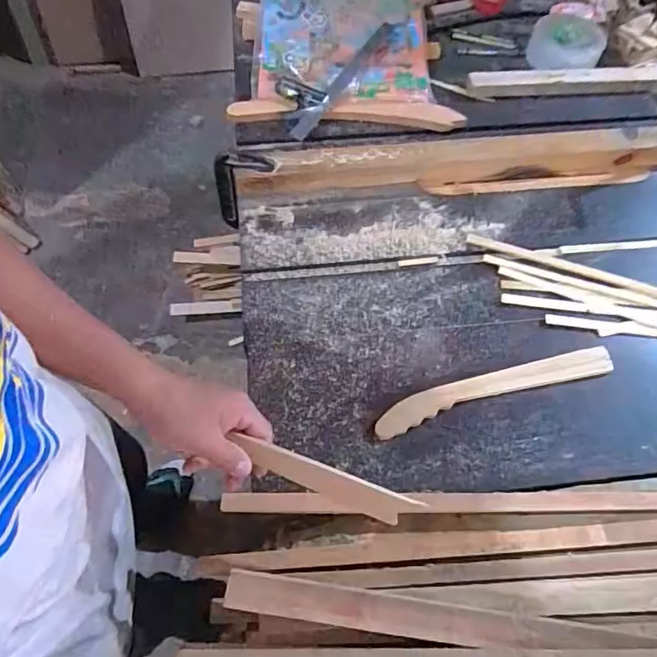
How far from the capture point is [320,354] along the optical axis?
661 millimetres

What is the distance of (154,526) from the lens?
136.3 centimetres

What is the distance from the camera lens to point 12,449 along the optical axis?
31.8 cm

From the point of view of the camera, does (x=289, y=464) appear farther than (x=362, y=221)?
No

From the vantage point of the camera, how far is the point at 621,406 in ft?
2.08

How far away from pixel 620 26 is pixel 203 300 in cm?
199.0

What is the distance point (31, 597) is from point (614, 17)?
2.57 meters

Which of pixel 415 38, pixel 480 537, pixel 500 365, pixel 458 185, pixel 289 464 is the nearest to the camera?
pixel 289 464

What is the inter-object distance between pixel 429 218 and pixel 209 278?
42.72 inches

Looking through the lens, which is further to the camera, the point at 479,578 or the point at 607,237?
the point at 607,237

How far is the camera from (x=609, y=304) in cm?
69.7

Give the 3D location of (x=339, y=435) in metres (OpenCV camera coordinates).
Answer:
(0.014, 0.130, 0.612)

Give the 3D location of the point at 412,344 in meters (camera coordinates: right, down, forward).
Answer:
(0.111, 0.021, 0.670)

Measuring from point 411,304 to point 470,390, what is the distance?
0.470 ft

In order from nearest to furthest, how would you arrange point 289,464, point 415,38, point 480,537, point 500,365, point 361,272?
point 289,464 < point 480,537 < point 500,365 < point 361,272 < point 415,38

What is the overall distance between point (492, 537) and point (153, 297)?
150.6 cm

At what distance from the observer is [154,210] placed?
1998 mm

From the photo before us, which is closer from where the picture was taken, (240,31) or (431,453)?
(431,453)

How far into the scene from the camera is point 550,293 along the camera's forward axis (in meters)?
0.71

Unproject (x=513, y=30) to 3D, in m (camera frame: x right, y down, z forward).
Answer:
(0.363, -0.587, 0.999)

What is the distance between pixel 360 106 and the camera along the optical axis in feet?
2.87

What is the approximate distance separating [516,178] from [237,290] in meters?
1.04

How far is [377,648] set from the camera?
0.48 metres
